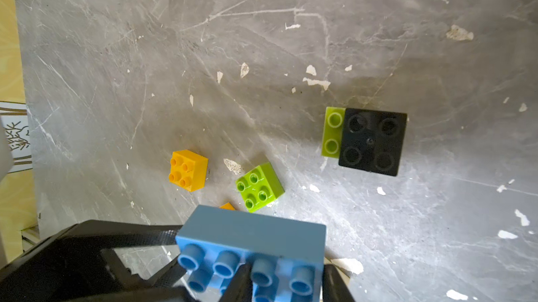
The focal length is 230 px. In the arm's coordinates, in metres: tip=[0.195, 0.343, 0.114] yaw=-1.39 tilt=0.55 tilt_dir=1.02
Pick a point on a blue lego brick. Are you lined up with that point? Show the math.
Blue lego brick: at (223, 239)
Where the gripper would land: (283, 276)
Gap right in the image ≈ -0.024 m
Gap up in the image ≈ 0.015 m
Image right, in the arm's axes = (cos(yaw), sin(yaw)) = (cos(-1.39), sin(-1.39)) = (0.180, -0.984)
Image up, in the arm's axes = (-sin(yaw), cos(yaw)) = (0.984, 0.180)
Move = gap right × image right + gap up × image up = -0.024 × (0.180, -0.984) + 0.015 × (0.984, 0.180) = (0.010, 0.026) m
New position = tip + move = (0.195, 0.343) + (0.010, 0.026) = (0.205, 0.369) m
Distance to move = √(0.010² + 0.026²) = 0.028 m
Lined up (within 0.02 m)? 0.028 ≥ 0.02, so no
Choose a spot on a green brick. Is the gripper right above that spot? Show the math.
Green brick: at (258, 186)
Where the gripper would land: (283, 276)
Gap right in the image ≈ -0.063 m
Gap up in the image ≈ 0.008 m
Image right, in the arm's axes = (cos(yaw), sin(yaw)) = (cos(-1.39), sin(-1.39)) = (0.180, -0.984)
Image up, in the arm's axes = (-sin(yaw), cos(yaw)) = (0.984, 0.180)
Move = gap right × image right + gap up × image up = -0.063 × (0.180, -0.984) + 0.008 × (0.984, 0.180) = (-0.003, 0.063) m
New position = tip + move = (0.195, 0.343) + (-0.003, 0.063) = (0.192, 0.406) m
Distance to move = √((-0.003)² + 0.063²) = 0.063 m
Lined up (within 0.02 m)? 0.063 ≥ 0.02, so no
